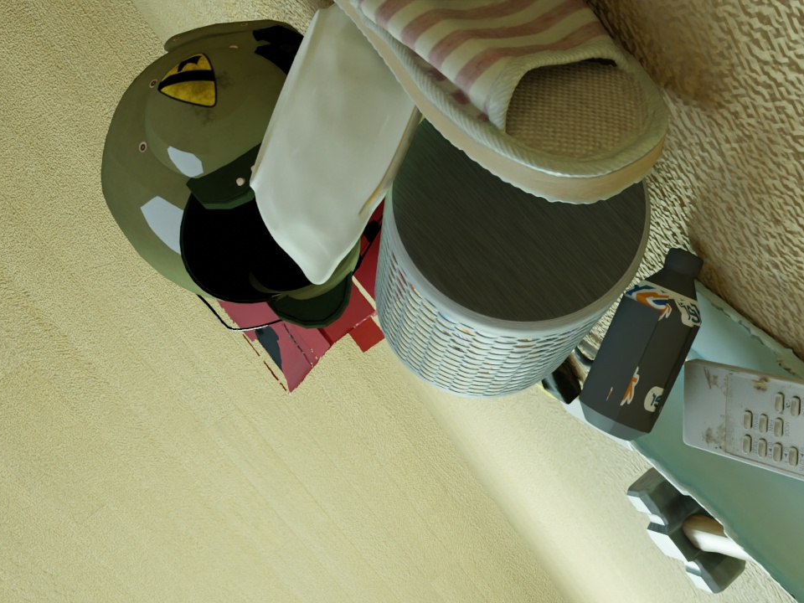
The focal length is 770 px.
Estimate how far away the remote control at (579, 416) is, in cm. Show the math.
Edges: (573, 400), (632, 451)
Physical span parallel to the image plane ≈ 8.5 cm
Span in the image = √((632 − 573)² + (451 − 400)²) = 78 px
Distance = focal length × physical span / span in the image = 770 × 8.5 / 78 = 83.9 cm
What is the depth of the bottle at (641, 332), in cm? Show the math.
Edges: (688, 251), (605, 432)
Physical span parallel to the image plane ≈ 11.3 cm
Span in the image = √((688 − 605)² + (432 − 251)²) = 199 px
Distance = focal length × physical span / span in the image = 770 × 11.3 / 199 = 43.7 cm
